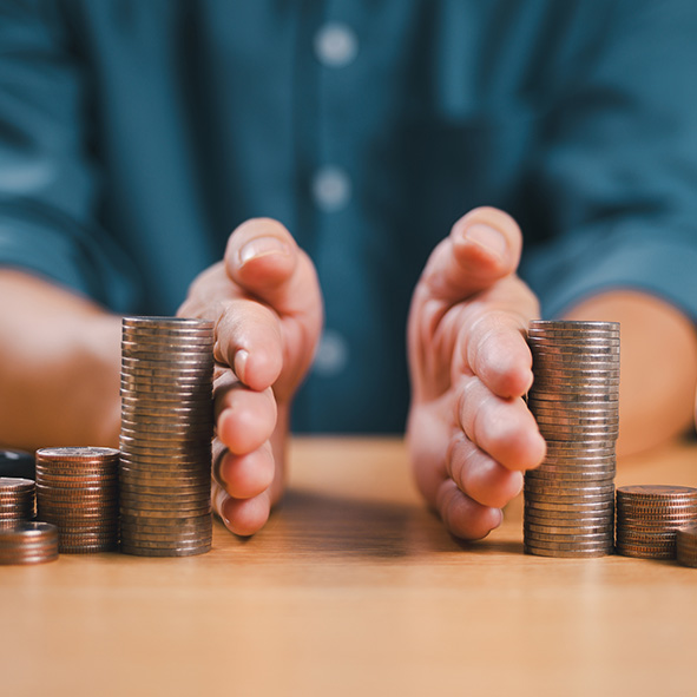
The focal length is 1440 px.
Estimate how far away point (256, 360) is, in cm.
37.3
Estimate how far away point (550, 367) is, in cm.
39.1
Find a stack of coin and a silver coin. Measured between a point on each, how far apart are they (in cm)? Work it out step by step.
Stack of coin: pixel (165, 435), depth: about 38.2 cm
Silver coin: pixel (573, 326), depth: about 39.0 cm
Offset across the image: about 11.3 cm
Depth offset = 39.0 - 38.2 = 0.8 cm
Straight-line distance = sqrt(offset across the image^2 + depth offset^2) = sqrt(11.3^2 + 0.8^2) = 11.3 cm
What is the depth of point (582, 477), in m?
0.390
